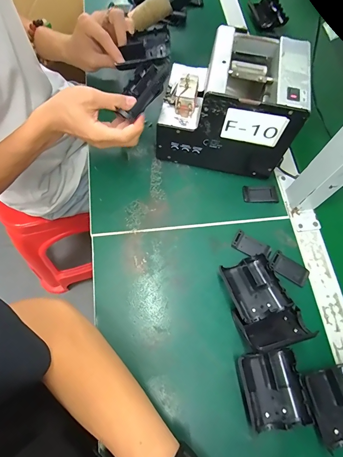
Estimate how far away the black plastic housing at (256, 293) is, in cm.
37.7
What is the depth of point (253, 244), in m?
0.414
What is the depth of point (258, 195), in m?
0.450
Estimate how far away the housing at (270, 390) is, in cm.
33.5
